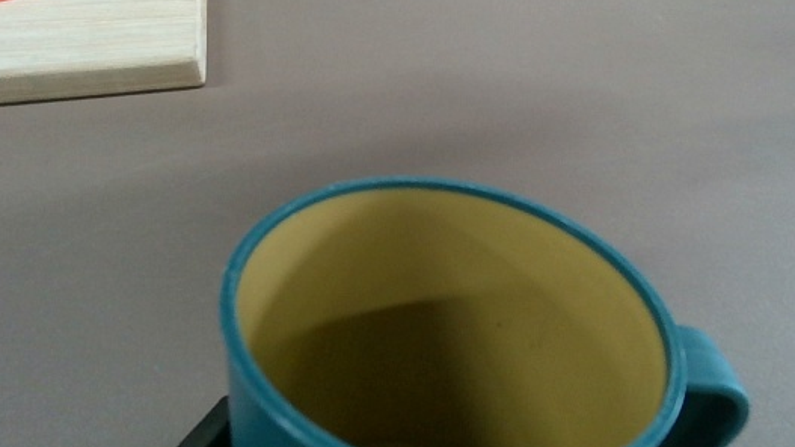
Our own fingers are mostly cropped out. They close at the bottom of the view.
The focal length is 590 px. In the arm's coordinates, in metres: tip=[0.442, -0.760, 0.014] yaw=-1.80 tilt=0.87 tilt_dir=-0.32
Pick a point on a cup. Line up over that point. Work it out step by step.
Cup: pixel (445, 342)
Spot straight below the gripper: (426, 431)
Error right in the image ≈ 0.003 m
Error up in the image ≈ 0.009 m
Image right, in the arm's axes = (cos(yaw), sin(yaw)) = (cos(-1.80), sin(-1.80)) = (-0.227, -0.974)
Image up, in the arm's axes = (-sin(yaw), cos(yaw)) = (0.974, -0.227)
Move = error right × image right + error up × image up = 0.003 × (-0.227, -0.974) + 0.009 × (0.974, -0.227) = (0.008, -0.005) m
New position = tip + move = (0.442, -0.760) + (0.008, -0.005) = (0.450, -0.765) m
Distance to move = √(0.008² + (-0.005)²) = 0.009 m
Lined up already (within 0.02 m)? 0.009 < 0.02, so yes
